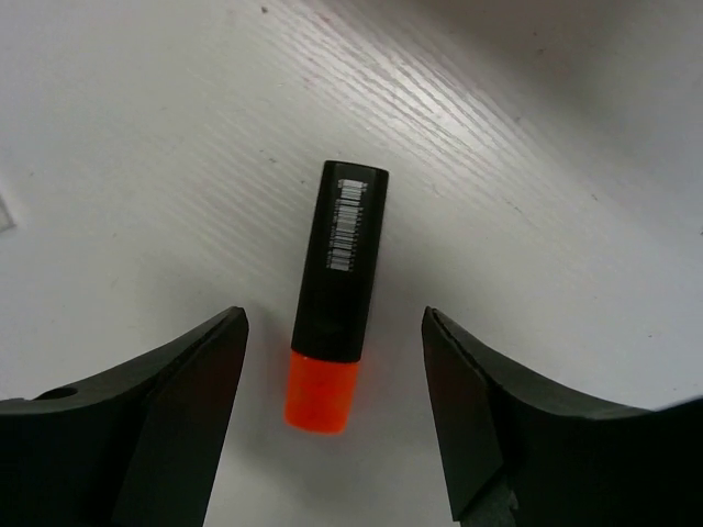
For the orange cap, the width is 2.6cm.
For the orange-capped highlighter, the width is 2.6cm.
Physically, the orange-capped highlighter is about 10.3cm in length.
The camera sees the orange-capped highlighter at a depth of 15.3cm.
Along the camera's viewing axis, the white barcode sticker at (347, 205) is 15.2cm out.
